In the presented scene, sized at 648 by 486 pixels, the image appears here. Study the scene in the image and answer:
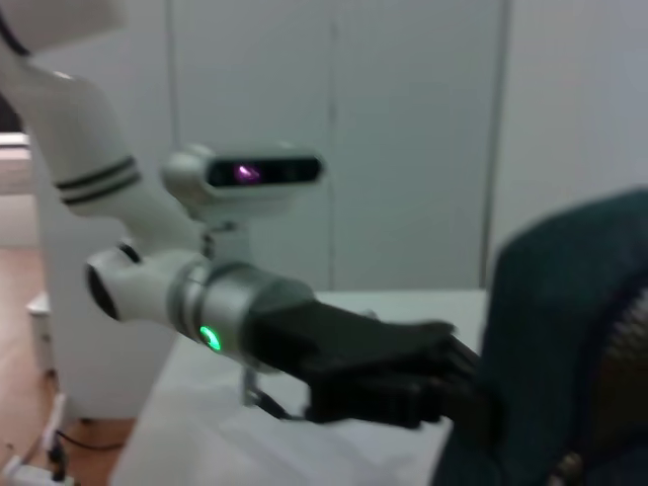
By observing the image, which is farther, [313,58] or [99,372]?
[99,372]

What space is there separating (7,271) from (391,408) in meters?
2.966

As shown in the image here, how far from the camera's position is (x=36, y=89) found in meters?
0.402

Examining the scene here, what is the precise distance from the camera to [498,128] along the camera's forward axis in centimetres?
124.8

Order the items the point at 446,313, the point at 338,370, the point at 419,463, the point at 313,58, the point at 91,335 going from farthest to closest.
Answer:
the point at 91,335
the point at 313,58
the point at 446,313
the point at 419,463
the point at 338,370

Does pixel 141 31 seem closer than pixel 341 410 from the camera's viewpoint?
No

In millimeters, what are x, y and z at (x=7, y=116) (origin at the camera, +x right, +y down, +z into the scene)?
(-1813, -720, 3472)

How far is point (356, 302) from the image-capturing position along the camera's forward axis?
0.713 meters

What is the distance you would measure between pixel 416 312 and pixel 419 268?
0.711 metres

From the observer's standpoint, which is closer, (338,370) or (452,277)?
(338,370)

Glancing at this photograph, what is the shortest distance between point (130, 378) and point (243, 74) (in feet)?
2.727

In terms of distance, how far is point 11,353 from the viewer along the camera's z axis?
82.17 inches

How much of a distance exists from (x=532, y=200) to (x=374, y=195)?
0.359m

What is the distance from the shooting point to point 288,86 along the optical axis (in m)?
1.277

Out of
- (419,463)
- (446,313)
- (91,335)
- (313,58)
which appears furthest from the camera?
(91,335)

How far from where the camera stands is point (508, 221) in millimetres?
1223

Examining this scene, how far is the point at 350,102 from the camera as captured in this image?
1.278 m

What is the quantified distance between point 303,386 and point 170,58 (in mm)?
962

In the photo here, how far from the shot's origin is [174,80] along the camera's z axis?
1.293 meters

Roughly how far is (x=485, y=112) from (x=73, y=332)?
3.662 feet

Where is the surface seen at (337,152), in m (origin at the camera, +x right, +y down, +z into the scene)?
(0.015, -0.200, 1.316)

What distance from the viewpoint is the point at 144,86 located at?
130.3 centimetres

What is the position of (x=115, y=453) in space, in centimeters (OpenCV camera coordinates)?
(-55.5, 53.7, 159.8)
